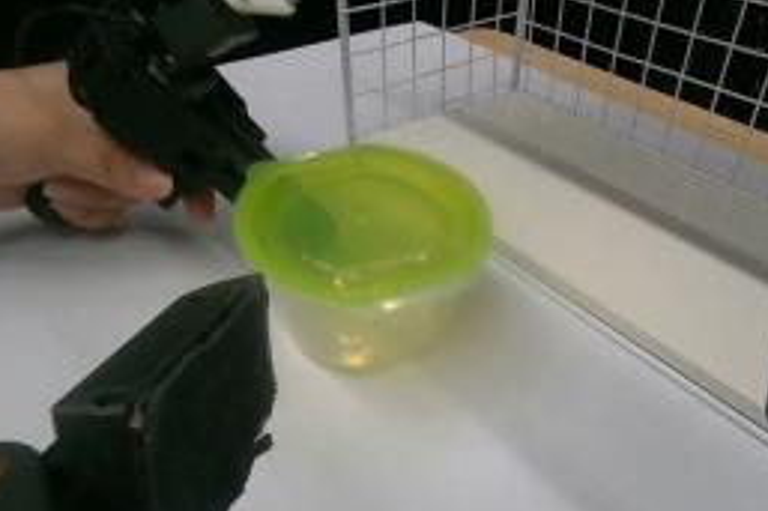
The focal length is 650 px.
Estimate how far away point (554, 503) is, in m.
0.24
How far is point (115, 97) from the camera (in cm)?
26.7
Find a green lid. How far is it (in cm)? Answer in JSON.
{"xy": [363, 222], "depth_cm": 29.6}
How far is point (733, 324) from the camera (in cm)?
29.8
